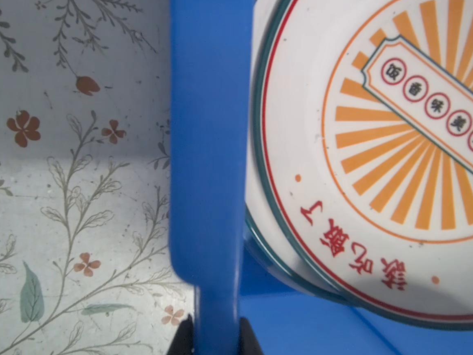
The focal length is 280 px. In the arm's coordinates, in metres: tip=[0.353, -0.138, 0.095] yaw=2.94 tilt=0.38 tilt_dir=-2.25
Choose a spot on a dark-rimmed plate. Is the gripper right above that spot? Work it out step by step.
Dark-rimmed plate: pixel (257, 203)
Spot straight below the gripper: (210, 336)
Offset right in the picture ~ 0.032 m
Offset up in the picture ~ 0.032 m
Picture right, in the arm's axes = (cos(yaw), sin(yaw)) = (cos(2.94), sin(2.94)) = (-0.980, 0.200)
Picture up, in the arm's axes = (-sin(yaw), cos(yaw)) = (-0.200, -0.980)
Move = offset right * picture right + offset up * picture up = 0.032 * (-0.980, 0.200) + 0.032 * (-0.200, -0.980) = (-0.038, -0.025) m
New position = tip + move = (0.353, -0.138) + (-0.038, -0.025) = (0.315, -0.163) m
Length of the move = sqrt((-0.038)**2 + (-0.025)**2) = 0.045 m
Lined up (within 0.02 m)? 0.045 >= 0.02, so no
